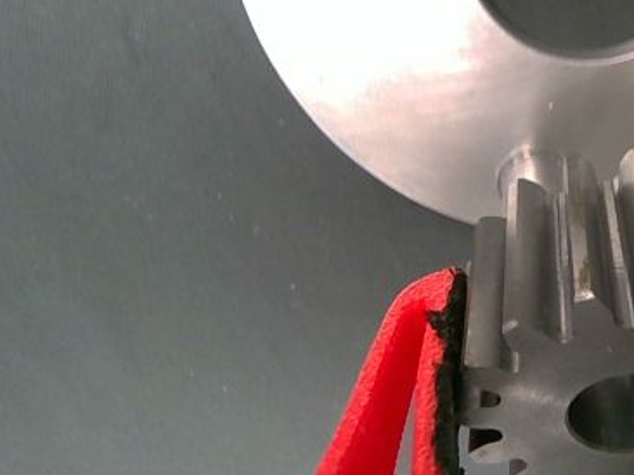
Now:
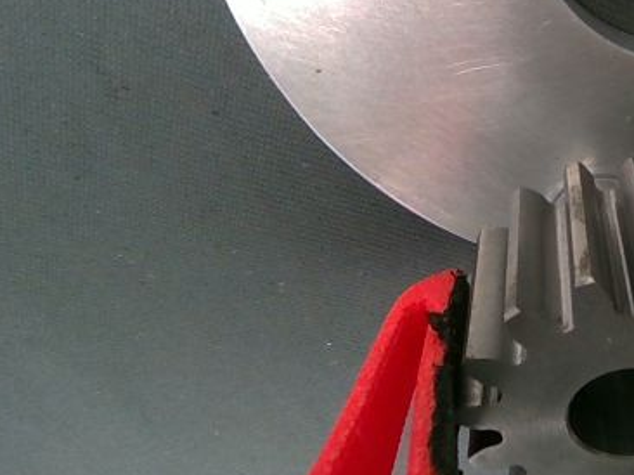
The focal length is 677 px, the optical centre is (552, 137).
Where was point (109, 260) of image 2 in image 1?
[117, 203]
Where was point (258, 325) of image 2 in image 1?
[235, 267]
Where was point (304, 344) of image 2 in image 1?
[272, 287]
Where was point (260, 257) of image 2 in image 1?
[241, 204]
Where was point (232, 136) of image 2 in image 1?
[227, 97]
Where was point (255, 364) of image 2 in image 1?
[230, 306]
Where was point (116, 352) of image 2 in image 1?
[113, 289]
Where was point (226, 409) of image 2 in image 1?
[201, 350]
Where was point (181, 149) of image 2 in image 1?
[184, 107]
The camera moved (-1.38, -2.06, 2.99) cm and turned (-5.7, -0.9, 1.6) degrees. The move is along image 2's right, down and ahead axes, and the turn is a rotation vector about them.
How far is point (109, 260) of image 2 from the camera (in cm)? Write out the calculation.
Match in image 1: (117, 203)
Lens distortion: small
Without the rotation = (117, 203) rotated by (5.7, 0.9, -1.6) degrees = (135, 147)
Disparity in y = 147 - 260 = -113 px
Pixels from centre = 147 - 137 = 10 px
Depth = (focal length * move down - pixels from centre * move ahead) / disparity = (677 * (-2.06) - 10 * 2.99) / (-113) = (-1394.62 - 29.9) / (-113) = -1424.52 / (-113) = 12.6 cm
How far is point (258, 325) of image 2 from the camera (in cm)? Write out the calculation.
Match in image 1: (235, 267)
Lens distortion: small
Without the rotation = (235, 267) rotated by (5.7, 0.9, -1.6) degrees = (255, 206)
Disparity in y = 206 - 325 = -119 px
Pixels from centre = 206 - 137 = 69 px
Depth = (focal length * move down - pixels from centre * move ahead) / disparity = (677 * (-2.06) - 69 * 2.99) / (-119) = (-1394.62 - 206.31) / (-119) = -1600.93 / (-119) = 13.5 cm
